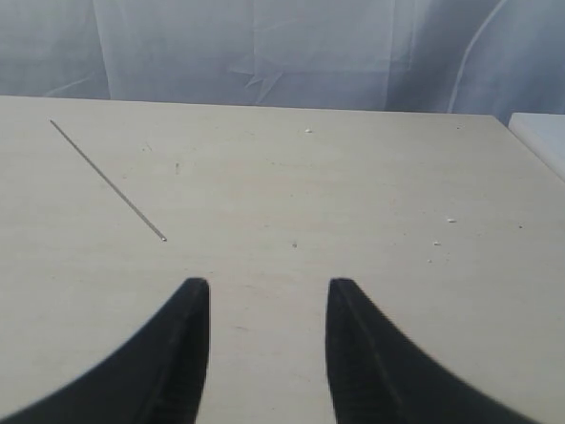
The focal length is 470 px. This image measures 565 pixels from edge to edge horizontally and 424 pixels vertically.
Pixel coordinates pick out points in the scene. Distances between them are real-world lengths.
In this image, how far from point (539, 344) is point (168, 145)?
42.0cm

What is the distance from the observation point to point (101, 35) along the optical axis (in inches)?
26.93

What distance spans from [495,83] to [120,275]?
658 mm

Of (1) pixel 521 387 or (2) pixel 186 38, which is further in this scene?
(2) pixel 186 38

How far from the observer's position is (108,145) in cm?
54.5

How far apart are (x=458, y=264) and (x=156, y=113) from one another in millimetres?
422

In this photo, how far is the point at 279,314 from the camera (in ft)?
1.176

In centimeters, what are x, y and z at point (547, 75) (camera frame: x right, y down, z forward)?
(41.8, -21.5, 74.9)

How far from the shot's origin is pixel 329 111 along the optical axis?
0.671m

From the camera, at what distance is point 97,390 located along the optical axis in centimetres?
7.0

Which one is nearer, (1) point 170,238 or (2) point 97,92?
(1) point 170,238

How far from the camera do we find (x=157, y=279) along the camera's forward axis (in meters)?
0.377

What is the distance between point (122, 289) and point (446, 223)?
305 mm

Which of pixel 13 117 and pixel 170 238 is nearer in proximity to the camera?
pixel 170 238

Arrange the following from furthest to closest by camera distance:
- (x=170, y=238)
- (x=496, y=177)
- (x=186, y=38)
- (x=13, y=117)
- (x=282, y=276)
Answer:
1. (x=186, y=38)
2. (x=13, y=117)
3. (x=496, y=177)
4. (x=170, y=238)
5. (x=282, y=276)

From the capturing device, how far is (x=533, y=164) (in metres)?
0.582

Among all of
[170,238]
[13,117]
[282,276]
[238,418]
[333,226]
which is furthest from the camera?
[13,117]

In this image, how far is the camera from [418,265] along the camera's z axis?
0.415 meters

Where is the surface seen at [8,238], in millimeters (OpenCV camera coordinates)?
(-234, 22, 401)

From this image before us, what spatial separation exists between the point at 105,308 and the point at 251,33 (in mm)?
490

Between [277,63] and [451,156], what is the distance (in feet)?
0.997

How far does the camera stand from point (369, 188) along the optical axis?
0.511 m

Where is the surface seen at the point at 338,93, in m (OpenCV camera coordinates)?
(0.090, -0.193, 0.755)
